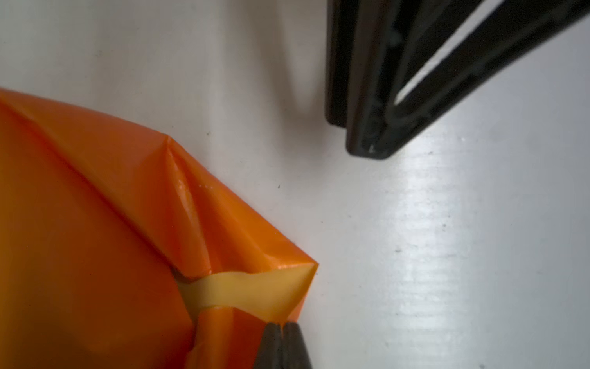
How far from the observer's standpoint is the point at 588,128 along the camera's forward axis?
0.398 ft

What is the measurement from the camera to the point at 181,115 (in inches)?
5.05

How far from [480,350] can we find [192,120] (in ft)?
0.532

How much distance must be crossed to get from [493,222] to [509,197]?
0.013 metres

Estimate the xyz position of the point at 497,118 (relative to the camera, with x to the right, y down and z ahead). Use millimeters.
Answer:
(91, -28, 123)

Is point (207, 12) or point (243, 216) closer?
point (243, 216)

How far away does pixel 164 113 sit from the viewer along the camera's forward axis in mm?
129

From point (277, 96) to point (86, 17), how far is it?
111 mm

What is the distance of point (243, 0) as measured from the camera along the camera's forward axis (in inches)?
5.24

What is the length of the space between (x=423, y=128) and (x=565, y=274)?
0.328 ft

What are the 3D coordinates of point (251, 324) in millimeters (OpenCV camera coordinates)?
(-20, 59, 115)

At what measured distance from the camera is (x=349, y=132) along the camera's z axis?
0.252 ft

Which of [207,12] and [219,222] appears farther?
[207,12]

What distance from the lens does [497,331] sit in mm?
114

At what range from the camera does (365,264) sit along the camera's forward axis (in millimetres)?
119

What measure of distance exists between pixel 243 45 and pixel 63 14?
10.0 centimetres

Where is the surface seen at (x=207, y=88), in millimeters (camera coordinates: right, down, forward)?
(-44, -44, 129)

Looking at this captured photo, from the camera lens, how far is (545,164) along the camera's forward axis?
12.0 cm

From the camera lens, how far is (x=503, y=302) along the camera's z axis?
0.115 m

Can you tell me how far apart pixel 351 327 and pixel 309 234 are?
4.2 cm
